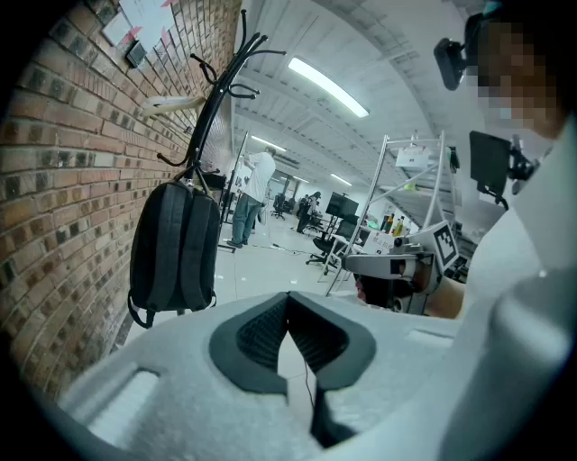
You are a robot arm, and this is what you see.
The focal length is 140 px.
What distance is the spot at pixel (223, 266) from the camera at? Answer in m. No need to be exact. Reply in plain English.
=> The depth of the spot at pixel (223, 266) is 1.6 metres.
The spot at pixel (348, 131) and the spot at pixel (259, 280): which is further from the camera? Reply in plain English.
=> Of the pair the spot at pixel (348, 131) and the spot at pixel (259, 280), the one farther out is the spot at pixel (348, 131).
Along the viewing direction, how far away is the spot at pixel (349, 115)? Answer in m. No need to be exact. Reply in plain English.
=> The spot at pixel (349, 115) sits 2.0 metres from the camera.
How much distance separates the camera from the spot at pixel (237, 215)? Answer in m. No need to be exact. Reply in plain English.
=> From the look of it, the spot at pixel (237, 215) is 2.1 metres from the camera.
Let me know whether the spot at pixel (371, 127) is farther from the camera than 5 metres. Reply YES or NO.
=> NO
